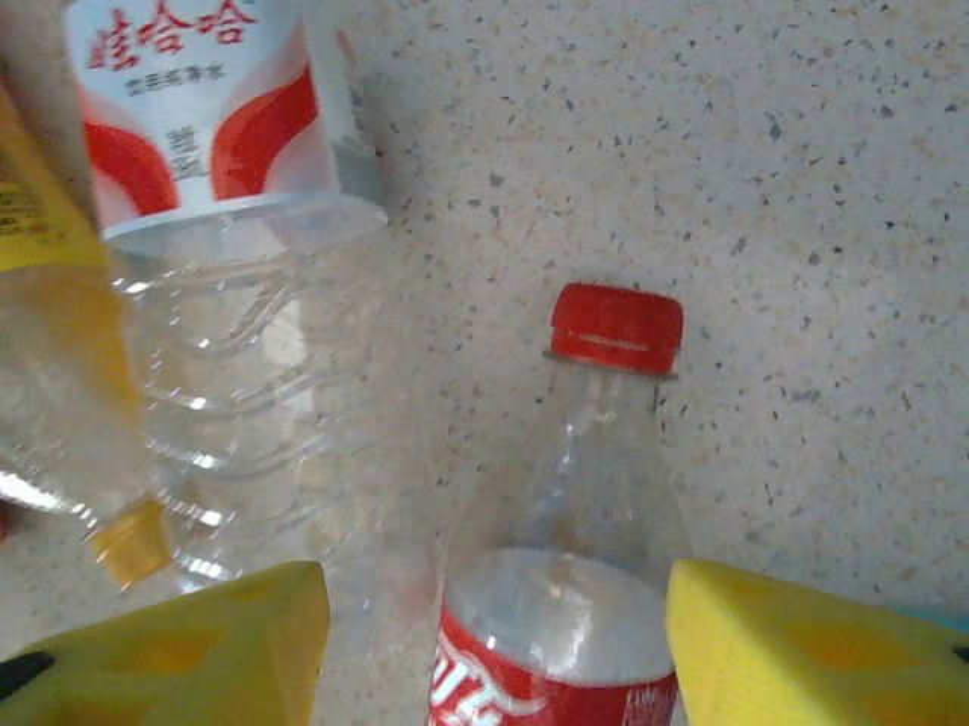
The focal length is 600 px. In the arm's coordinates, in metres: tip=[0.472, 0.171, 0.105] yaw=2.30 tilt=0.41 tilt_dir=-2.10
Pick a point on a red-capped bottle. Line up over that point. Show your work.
Red-capped bottle: pixel (570, 540)
Spot straight below the gripper: (528, 477)
Error right in the image ≈ 0.011 m
Error up in the image ≈ -0.010 m
Image right, in the arm's axes = (cos(yaw), sin(yaw)) = (cos(2.30), sin(2.30)) = (-0.666, 0.746)
Image up, in the arm's axes = (-sin(yaw), cos(yaw)) = (-0.746, -0.666)
Move = error right × image right + error up × image up = 0.011 × (-0.666, 0.746) + (-0.010) × (-0.746, -0.666) = (0.000, 0.015) m
Goal = tip + move = (0.472, 0.171) + (0.000, 0.015) = (0.472, 0.186) m
Length of the move = √(0.000² + 0.015²) = 0.015 m
Lined up to begin with (within 0.02 m)? 0.015 < 0.02, so yes
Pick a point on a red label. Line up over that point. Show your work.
Red label: pixel (479, 688)
Spot straight below the gripper: (528, 477)
Error right in the image ≈ -0.008 m
Error up in the image ≈ -0.039 m
Image right, in the arm's axes = (cos(yaw), sin(yaw)) = (cos(2.30), sin(2.30)) = (-0.666, 0.746)
Image up, in the arm's axes = (-sin(yaw), cos(yaw)) = (-0.746, -0.666)
Move = error right × image right + error up × image up = -0.008 × (-0.666, 0.746) + (-0.039) × (-0.746, -0.666) = (0.034, 0.020) m
Goal = tip + move = (0.472, 0.171) + (0.034, 0.020) = (0.506, 0.191) m
Length of the move = √(0.034² + 0.020²) = 0.039 m
Lined up to begin with (within 0.02 m)? 0.039 ≥ 0.02, so no
